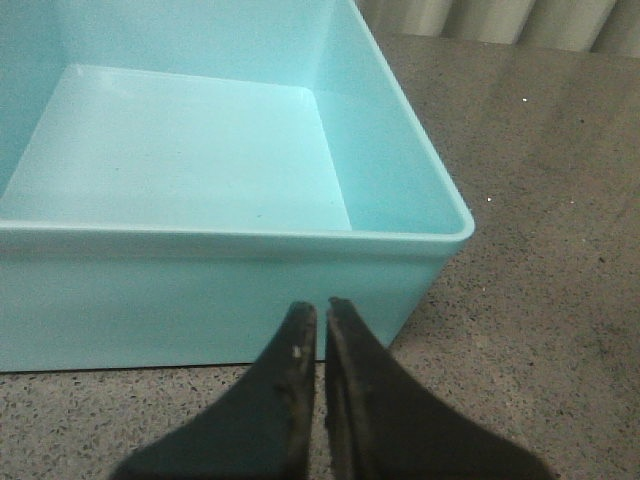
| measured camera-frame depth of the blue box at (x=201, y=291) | 0.20 meters |
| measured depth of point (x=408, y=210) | 0.25 meters |
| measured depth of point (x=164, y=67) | 0.43 meters |
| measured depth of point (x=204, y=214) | 0.32 meters |
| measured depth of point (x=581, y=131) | 0.53 meters |
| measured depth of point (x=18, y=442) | 0.21 meters |
